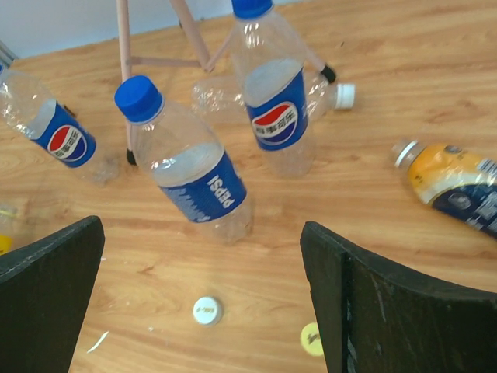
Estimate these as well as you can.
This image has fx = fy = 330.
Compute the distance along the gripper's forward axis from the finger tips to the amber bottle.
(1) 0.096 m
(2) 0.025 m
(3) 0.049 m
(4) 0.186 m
1
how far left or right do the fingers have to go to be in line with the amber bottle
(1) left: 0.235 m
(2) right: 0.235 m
2
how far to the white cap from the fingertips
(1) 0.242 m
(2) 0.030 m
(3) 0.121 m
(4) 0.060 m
1
